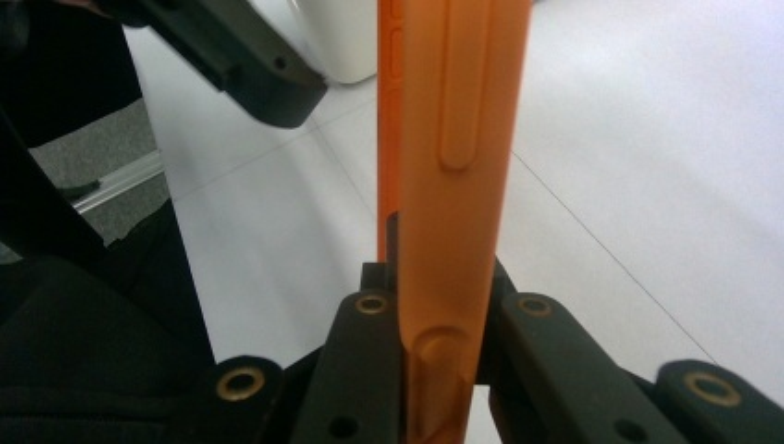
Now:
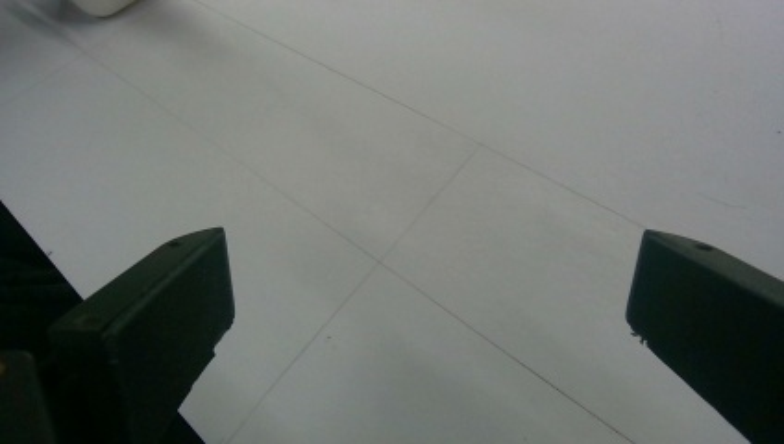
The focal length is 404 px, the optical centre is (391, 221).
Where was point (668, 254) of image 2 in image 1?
on the gripper
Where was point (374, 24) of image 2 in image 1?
[703, 212]
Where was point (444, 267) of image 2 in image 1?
out of view
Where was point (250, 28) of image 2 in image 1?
[518, 157]
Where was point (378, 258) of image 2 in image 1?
out of view
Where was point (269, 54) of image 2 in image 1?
[539, 211]
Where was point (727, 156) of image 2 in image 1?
out of view
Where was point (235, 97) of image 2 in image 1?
hidden
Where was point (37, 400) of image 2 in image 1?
on the gripper
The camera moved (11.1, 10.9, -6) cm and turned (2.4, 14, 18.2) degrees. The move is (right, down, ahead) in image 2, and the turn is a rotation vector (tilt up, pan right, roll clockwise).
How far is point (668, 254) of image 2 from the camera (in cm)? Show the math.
Same point in image 1: it moves with the camera, so can't triangulate
Depth by eye ≈ 8.1 cm
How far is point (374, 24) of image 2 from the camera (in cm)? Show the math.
Same point in image 1: (703, 212)
Lens distortion: small
With the camera's turn undone = (703, 212) rotated by (-2.4, -14, -18.2) degrees = (556, 159)
Shift in x = 556 − 374 = 182 px
Pixels from centre = 556 − 391 = 165 px
Depth = (focal length × move right − pixels from centre × move ahead) / shift = (404 × 11.1 − 165 × (-6)) / 182 = (4484.4 − (-990)) / 182 = 5474.4 / 182 = 30.1 cm
